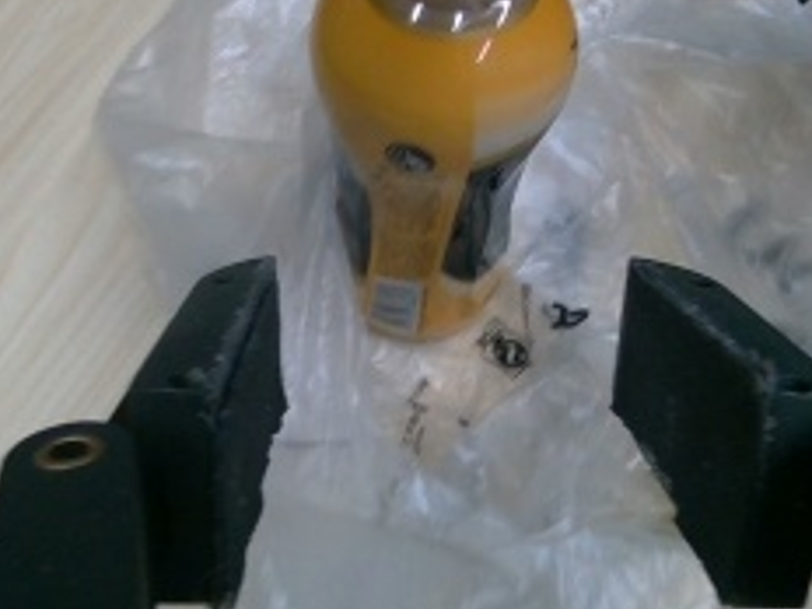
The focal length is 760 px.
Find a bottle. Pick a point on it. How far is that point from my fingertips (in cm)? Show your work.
Where the fingertips would meet: at (449, 320), depth ≈ 11.4 cm
Bottle: at (446, 113), depth ≈ 15.4 cm
Forward = object depth - fingertip depth = 15.4 - 11.4 = 4.0 cm
Right of the fingertips ≈ 0.3 cm
Down from the fingertips ≈ -3.9 cm
Distance = √(forward² + right² + down²) = √(4.0² + 0.3² + (-3.9)²) = 5.6 cm
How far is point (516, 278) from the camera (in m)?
0.272
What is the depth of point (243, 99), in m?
0.244
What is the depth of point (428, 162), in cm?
16.5
